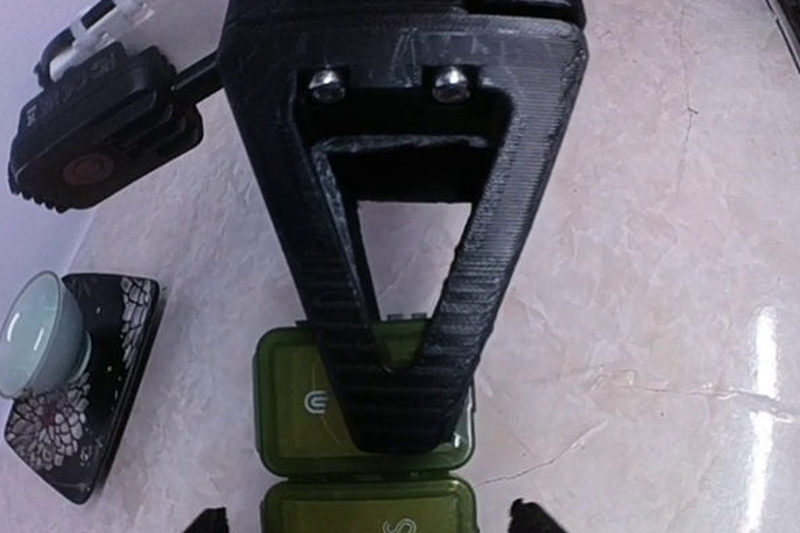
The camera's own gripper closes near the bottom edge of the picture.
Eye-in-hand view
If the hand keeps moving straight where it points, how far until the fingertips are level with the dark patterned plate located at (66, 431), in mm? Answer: about 208 mm
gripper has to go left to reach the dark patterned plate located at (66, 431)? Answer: yes
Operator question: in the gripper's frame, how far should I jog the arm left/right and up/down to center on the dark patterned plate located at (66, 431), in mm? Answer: 267 mm left; 182 mm down
